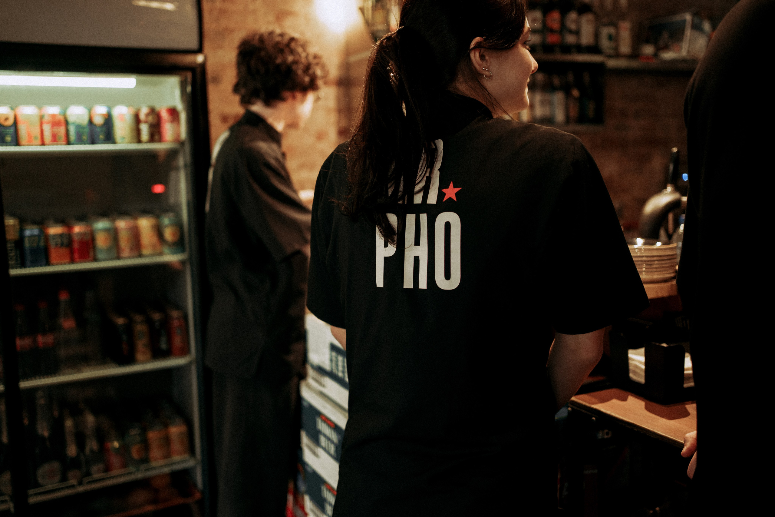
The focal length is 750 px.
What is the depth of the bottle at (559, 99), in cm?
385.0
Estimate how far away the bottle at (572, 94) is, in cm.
388.0
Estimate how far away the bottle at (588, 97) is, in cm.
392.0
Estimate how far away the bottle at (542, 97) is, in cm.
381.0
